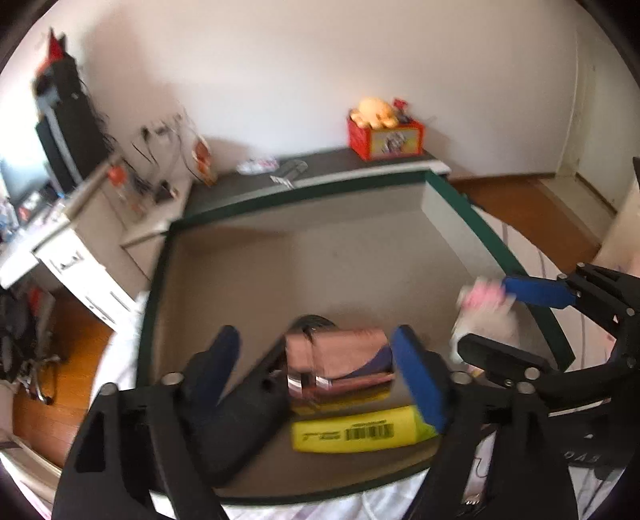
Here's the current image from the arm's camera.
Query: what's the gap in depth from the surface at (x=471, y=378) to the surface at (x=233, y=239)
Round it. Tell me briefly.
Result: I'd say 18 centimetres.
Query: If I'm looking through this camera, how far away is the surface at (x=410, y=456)? Round it. Tell me briefly.
Result: The camera is 11 centimetres from the surface at (x=410, y=456).
Query: What's the front-to-back distance from the surface at (x=455, y=362) to the surface at (x=407, y=167), relative to the camera? Round it. Tell me briefly.
Result: 82 centimetres more distance.
Query: What's the camera's distance to the surface at (x=501, y=369)? Round it. Tell me briefly.
Result: 8 centimetres or so.
Query: Find the distance between the surface at (x=210, y=462) and the camera. Round it. Tell me briefly.
Result: Depth: 11 centimetres.
Query: Q: distance between the surface at (x=501, y=369) and the surface at (x=233, y=239)? Round it. Tell me briefly.
Result: Estimated: 25 centimetres.
